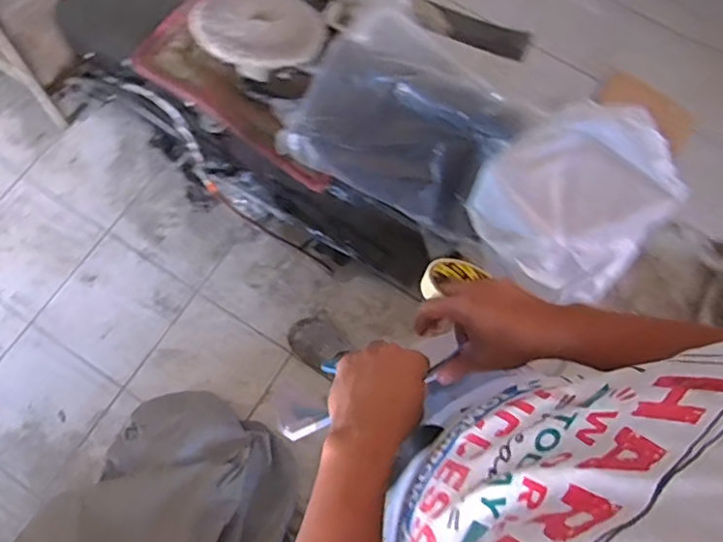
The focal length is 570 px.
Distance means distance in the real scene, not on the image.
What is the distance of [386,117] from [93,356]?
0.987m

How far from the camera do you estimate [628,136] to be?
92.7 cm

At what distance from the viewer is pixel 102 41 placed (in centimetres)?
129.5

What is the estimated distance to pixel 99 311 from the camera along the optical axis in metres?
1.489

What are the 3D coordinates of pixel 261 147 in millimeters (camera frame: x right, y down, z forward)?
(-207, -256, 1171)

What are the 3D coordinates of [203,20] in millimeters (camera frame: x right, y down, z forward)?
(-282, -446, 1003)

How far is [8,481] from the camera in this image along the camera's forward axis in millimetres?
1384

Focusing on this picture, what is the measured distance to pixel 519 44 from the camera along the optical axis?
1.239m

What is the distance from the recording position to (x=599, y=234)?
94.1cm

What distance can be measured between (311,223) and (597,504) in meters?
1.256

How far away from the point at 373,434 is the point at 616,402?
19.5 centimetres

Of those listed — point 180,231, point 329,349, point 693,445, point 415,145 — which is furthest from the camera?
point 180,231

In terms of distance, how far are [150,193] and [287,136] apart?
27.68 inches

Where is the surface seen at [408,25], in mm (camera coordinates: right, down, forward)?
(92, -482, 1116)

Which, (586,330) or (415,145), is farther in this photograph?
(415,145)

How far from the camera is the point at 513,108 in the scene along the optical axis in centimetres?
106.4

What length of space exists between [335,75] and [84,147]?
0.935 meters

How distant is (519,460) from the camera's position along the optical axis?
35.6cm

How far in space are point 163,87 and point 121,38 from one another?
0.595ft

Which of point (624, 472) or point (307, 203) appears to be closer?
point (624, 472)

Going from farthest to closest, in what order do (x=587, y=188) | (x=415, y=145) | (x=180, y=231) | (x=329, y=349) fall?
(x=180, y=231), (x=329, y=349), (x=415, y=145), (x=587, y=188)

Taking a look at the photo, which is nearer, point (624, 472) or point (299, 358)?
point (624, 472)

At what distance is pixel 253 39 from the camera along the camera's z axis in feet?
3.203
